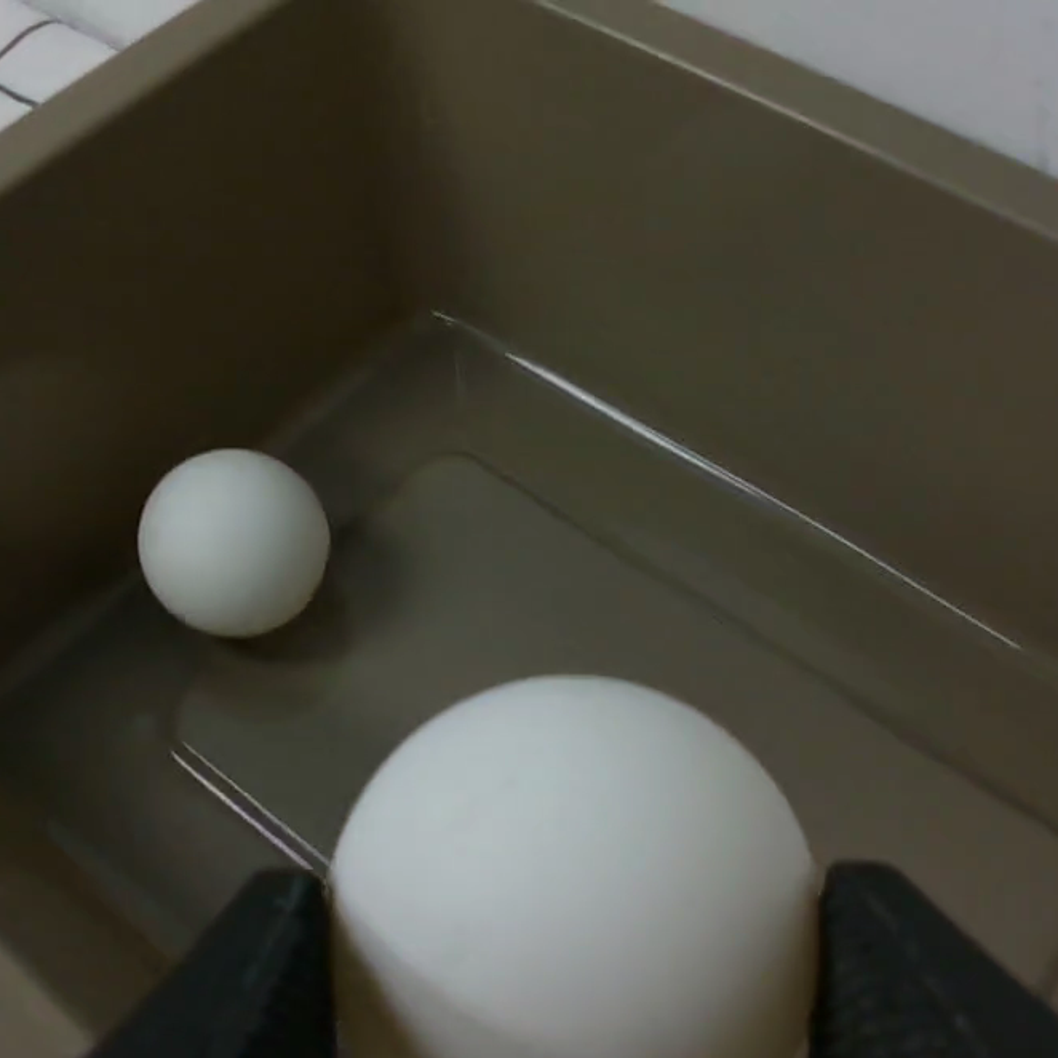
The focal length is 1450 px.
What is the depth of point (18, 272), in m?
0.288
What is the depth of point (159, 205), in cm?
30.9
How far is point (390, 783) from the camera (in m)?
0.114
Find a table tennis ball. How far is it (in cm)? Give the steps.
Position in the image: (574, 881)
Edges: (334, 913), (814, 913)
Size in the image = 814 - 334 = 480 px
True size ≈ 3.6 cm
Depth = focal length · true size / size in the image = 1450 · 3.6 / 480 = 10.9 cm
